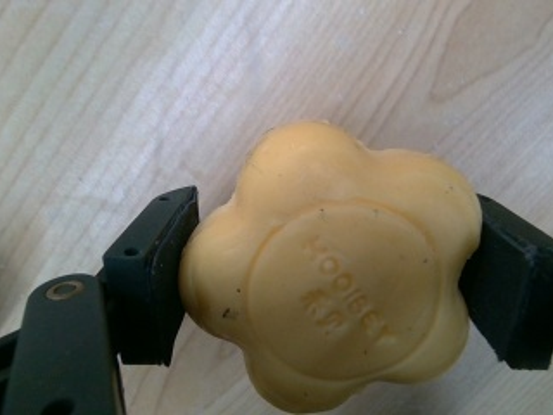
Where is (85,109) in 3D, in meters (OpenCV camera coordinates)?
(-0.059, -0.030, 0.117)

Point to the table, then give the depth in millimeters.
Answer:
(87,104), 116 millimeters

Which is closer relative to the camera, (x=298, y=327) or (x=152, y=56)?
(x=298, y=327)

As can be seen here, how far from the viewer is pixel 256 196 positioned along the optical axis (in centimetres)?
6.8

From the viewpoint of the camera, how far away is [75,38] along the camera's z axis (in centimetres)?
11.3

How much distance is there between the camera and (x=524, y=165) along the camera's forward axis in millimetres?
115

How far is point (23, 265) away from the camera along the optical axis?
12.7cm

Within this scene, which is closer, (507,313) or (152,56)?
(507,313)

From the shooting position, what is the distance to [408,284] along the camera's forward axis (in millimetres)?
67

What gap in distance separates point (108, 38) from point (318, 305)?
0.101 m

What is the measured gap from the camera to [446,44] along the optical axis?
10.9 cm

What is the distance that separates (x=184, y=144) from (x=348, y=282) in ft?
0.242

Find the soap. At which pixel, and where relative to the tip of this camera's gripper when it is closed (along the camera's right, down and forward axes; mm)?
(329,267), offset (-1, 3, -48)

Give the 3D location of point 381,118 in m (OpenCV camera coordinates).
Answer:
(0.032, -0.027, 0.114)

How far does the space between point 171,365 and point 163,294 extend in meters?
0.072

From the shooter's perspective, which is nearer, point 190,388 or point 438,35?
point 438,35

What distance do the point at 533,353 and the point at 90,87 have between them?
0.433 ft

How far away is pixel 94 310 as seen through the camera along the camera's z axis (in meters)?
0.063

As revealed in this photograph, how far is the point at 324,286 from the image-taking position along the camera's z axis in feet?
0.217
